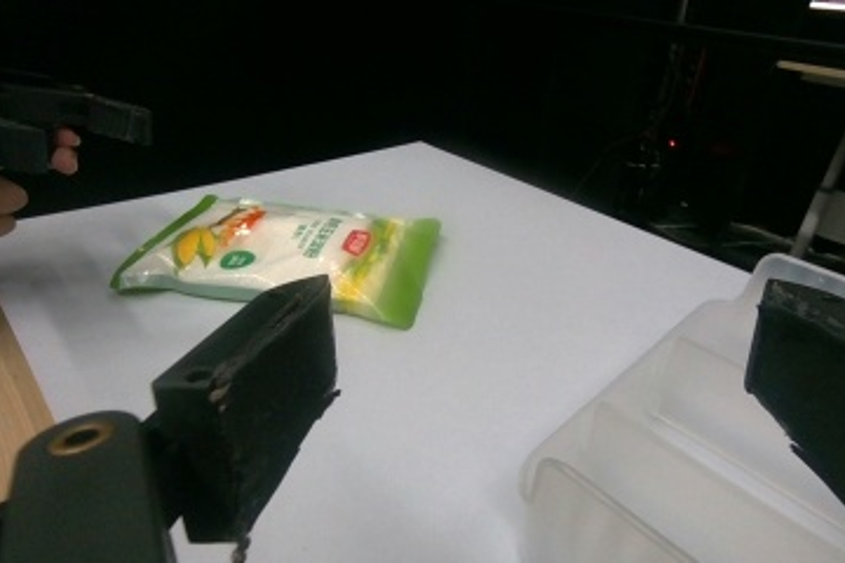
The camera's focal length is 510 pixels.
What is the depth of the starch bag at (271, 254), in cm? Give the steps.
True span ≈ 22.4 cm
Opposite edges: (149, 239), (426, 274)
Apparent span = √((426 - 149)² + (274 - 239)²) = 279 px
Distance from the camera = focal length × true span / apparent span = 510 × 22.4 / 279 = 40.9 cm
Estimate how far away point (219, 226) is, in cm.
42.0
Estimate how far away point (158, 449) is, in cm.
6.2
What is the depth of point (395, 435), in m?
0.29
